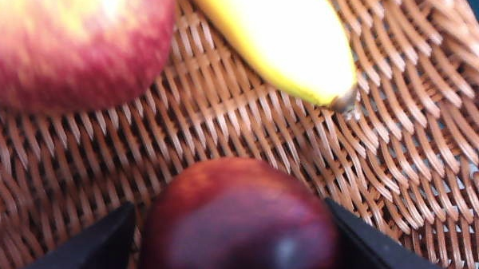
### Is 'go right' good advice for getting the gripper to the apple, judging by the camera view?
No.

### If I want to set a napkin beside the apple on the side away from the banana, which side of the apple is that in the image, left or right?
Left.

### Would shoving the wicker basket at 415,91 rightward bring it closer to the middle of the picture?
No.

